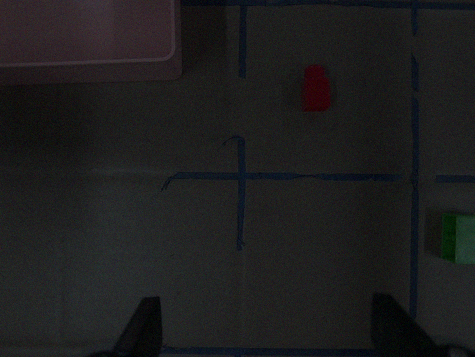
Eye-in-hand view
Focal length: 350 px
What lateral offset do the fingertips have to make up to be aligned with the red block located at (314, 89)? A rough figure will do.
Maybe 8 centimeters to the right.
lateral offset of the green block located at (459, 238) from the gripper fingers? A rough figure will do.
Just about 27 centimeters to the right.
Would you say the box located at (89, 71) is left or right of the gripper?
Left, that's it.
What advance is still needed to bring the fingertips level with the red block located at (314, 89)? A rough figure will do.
Close to 30 centimeters.
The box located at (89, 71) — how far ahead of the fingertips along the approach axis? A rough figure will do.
Still 26 centimeters.
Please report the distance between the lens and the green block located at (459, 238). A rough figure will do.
I'd estimate 44 centimeters.
